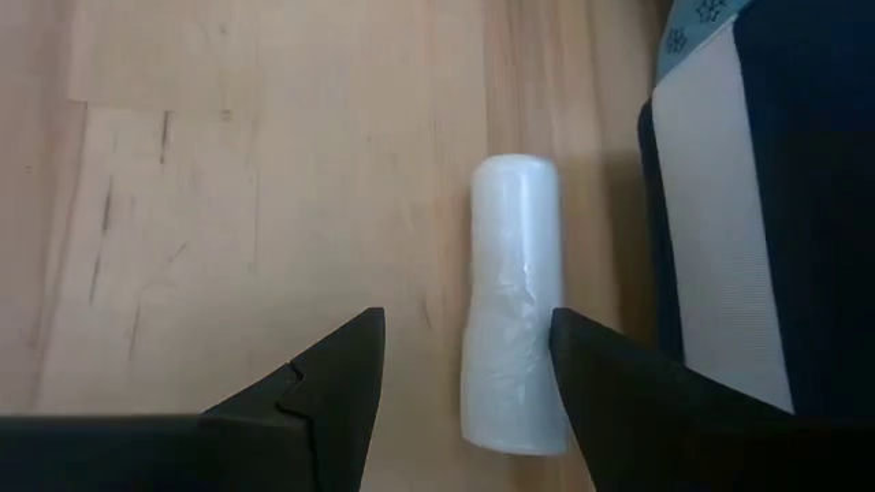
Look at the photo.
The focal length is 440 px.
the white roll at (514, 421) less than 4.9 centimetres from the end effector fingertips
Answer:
Yes
